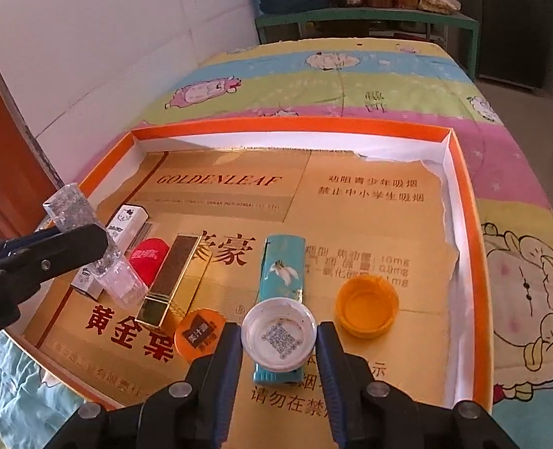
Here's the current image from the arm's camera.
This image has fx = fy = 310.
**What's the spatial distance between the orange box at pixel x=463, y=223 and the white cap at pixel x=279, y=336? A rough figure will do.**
0.12 m.

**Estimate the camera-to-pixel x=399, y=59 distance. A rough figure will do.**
0.41 m.

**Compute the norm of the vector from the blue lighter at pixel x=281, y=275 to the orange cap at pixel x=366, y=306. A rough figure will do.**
0.04 m.

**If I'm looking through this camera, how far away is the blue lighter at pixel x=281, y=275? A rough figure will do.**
0.15 m.

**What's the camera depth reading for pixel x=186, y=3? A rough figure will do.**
0.53 m.

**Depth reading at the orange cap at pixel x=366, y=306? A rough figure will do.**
0.14 m.

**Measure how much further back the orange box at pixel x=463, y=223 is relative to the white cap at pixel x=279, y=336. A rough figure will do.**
0.04 m.

